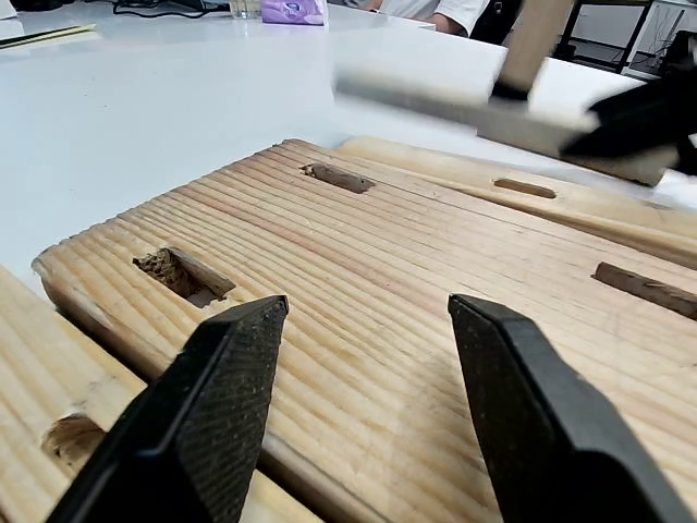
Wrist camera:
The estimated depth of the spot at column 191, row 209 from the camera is 16.0 centimeters.
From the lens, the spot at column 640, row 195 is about 22.7 centimeters away.
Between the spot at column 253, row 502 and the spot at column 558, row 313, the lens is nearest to the spot at column 253, row 502.
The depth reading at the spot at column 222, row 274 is 13.0 centimeters.
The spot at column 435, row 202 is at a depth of 17.3 centimeters.
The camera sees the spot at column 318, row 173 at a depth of 20.0 centimeters.
